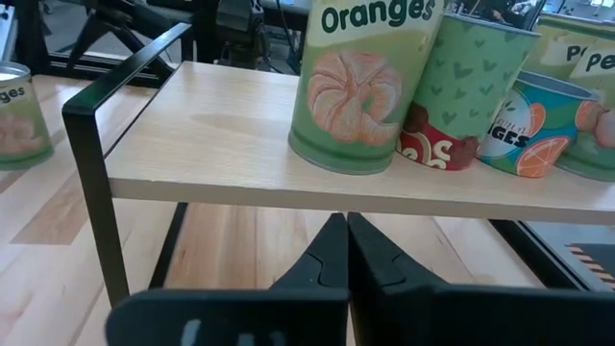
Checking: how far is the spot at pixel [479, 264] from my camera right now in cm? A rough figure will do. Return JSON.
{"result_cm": 37}
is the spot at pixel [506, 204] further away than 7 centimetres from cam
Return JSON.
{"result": true}
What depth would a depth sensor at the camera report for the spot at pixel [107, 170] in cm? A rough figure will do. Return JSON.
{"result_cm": 14}
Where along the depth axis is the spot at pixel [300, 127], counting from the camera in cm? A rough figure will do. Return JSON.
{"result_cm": 18}
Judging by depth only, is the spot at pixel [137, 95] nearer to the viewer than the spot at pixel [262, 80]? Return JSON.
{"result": false}
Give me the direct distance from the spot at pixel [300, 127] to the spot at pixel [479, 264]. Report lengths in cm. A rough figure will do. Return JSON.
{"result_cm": 31}
